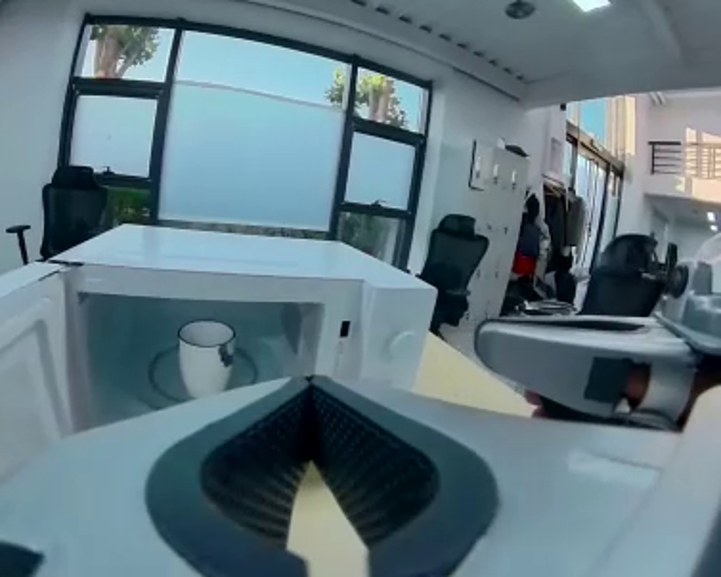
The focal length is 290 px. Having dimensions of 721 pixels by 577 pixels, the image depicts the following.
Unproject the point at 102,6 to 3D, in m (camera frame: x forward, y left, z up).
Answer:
(1.062, 2.027, 2.315)

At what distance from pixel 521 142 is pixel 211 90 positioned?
351.4 cm

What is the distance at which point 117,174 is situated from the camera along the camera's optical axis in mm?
1743

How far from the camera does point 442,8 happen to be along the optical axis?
70.45 inches

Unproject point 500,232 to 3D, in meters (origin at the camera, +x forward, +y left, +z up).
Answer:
(2.767, -1.383, 0.517)

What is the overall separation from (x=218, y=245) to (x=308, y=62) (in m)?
2.713

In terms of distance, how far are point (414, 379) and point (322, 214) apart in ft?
8.007

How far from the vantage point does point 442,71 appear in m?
2.500

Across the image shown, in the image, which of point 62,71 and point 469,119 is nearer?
point 62,71

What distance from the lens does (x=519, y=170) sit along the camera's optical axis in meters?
2.678

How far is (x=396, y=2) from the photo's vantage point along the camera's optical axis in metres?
1.774

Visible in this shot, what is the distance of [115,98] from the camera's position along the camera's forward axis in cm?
152.8

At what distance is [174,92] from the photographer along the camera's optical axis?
1.747m

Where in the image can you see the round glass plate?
(163, 381)

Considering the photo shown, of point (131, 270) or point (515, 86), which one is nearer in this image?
point (131, 270)

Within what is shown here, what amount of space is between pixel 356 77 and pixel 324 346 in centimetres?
291.8

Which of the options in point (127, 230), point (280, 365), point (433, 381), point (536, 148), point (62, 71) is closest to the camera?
point (127, 230)

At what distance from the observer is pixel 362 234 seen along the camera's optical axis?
292.7 cm
